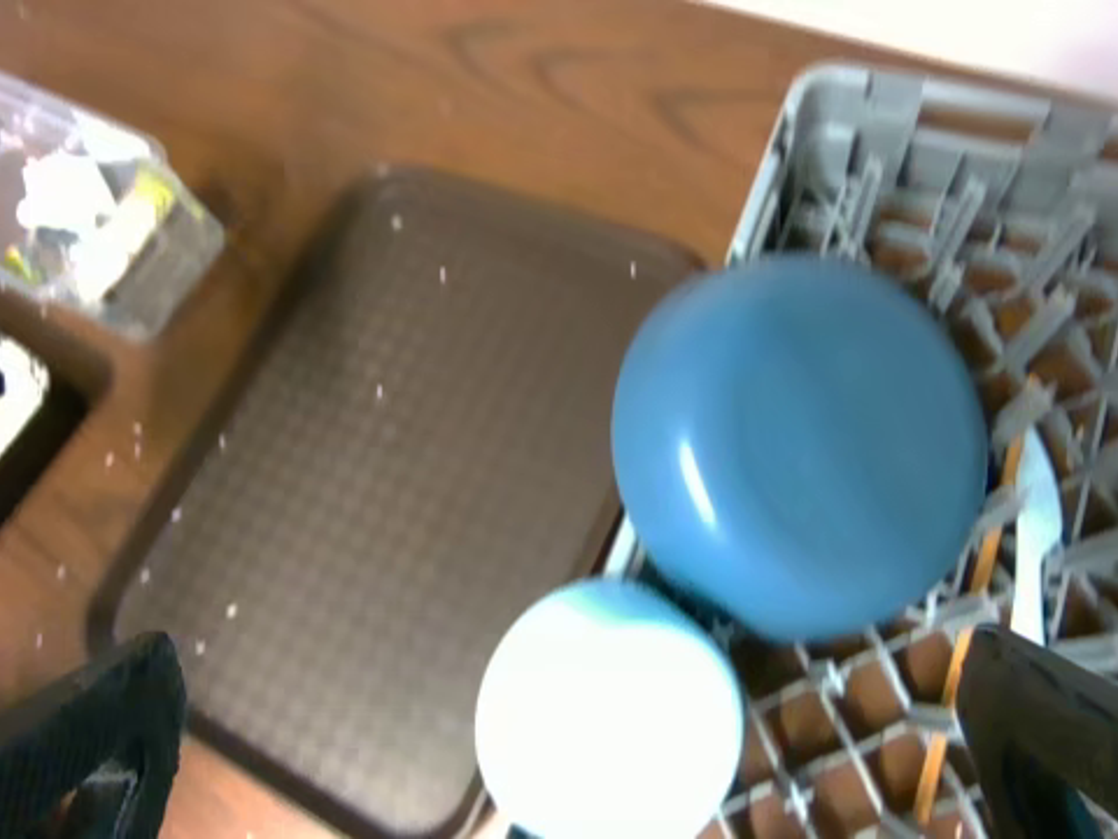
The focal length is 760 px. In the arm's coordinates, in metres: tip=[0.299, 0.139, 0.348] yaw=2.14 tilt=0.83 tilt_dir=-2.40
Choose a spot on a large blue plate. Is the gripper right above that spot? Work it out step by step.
Large blue plate: at (797, 443)
Spot straight below the gripper: (681, 713)
Gap right in the image ≈ 0.057 m
Gap up in the image ≈ 0.115 m
Image right, in the arm's axes = (cos(yaw), sin(yaw)) = (cos(2.14), sin(2.14)) = (-0.539, 0.842)
Image up, in the arm's axes = (-sin(yaw), cos(yaw)) = (-0.842, -0.539)
Move = gap right × image right + gap up × image up = 0.057 × (-0.539, 0.842) + 0.115 × (-0.842, -0.539) = (-0.128, -0.014) m
Goal = tip + move = (0.299, 0.139) + (-0.128, -0.014) = (0.171, 0.125) m
Length of the move = √((-0.128)² + (-0.014)²) = 0.129 m
Lined up (within 0.02 m)? 0.129 ≥ 0.02, so no
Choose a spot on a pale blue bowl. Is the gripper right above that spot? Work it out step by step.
Pale blue bowl: at (606, 709)
Spot straight below the gripper: (681, 713)
Gap right in the image ≈ -0.029 m
Gap up in the image ≈ 0.001 m
Image right, in the arm's axes = (cos(yaw), sin(yaw)) = (cos(2.14), sin(2.14)) = (-0.539, 0.842)
Image up, in the arm's axes = (-sin(yaw), cos(yaw)) = (-0.842, -0.539)
Move = gap right × image right + gap up × image up = -0.029 × (-0.539, 0.842) + 0.001 × (-0.842, -0.539) = (0.015, -0.025) m
Goal = tip + move = (0.299, 0.139) + (0.015, -0.025) = (0.314, 0.114) m
Length of the move = √(0.015² + (-0.025)²) = 0.029 m
Lined up (within 0.02 m)? 0.029 ≥ 0.02, so no
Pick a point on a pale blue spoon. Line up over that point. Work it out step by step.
Pale blue spoon: at (1030, 525)
Spot straight below the gripper: (681, 713)
Gap right in the image ≈ 0.183 m
Gap up in the image ≈ 0.093 m
Image right, in the arm's axes = (cos(yaw), sin(yaw)) = (cos(2.14), sin(2.14)) = (-0.539, 0.842)
Image up, in the arm's axes = (-sin(yaw), cos(yaw)) = (-0.842, -0.539)
Move = gap right × image right + gap up × image up = 0.183 × (-0.539, 0.842) + 0.093 × (-0.842, -0.539) = (-0.177, 0.104) m
Goal = tip + move = (0.299, 0.139) + (-0.177, 0.104) = (0.122, 0.243) m
Length of the move = √((-0.177)² + 0.104²) = 0.205 m
Lined up to begin with (within 0.02 m)? 0.205 ≥ 0.02, so no
